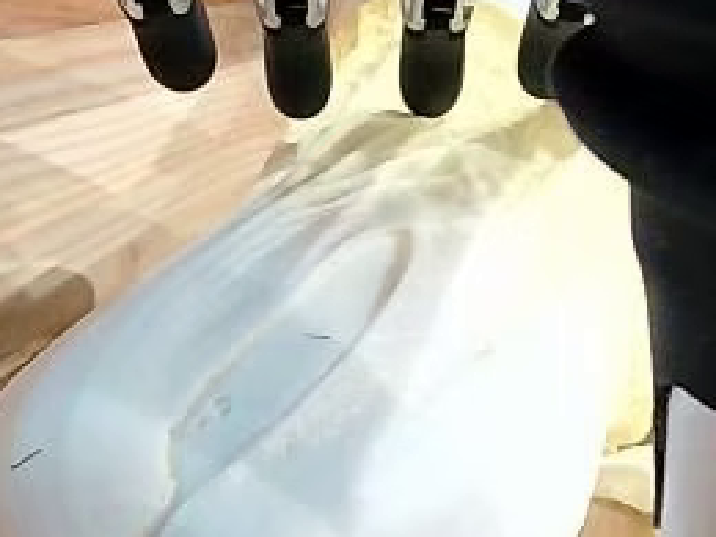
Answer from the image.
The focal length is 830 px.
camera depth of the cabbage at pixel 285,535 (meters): 0.098
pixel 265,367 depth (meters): 0.114
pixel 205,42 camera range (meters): 0.179
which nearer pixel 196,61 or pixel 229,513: pixel 229,513
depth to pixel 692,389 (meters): 0.070
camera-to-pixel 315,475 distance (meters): 0.105
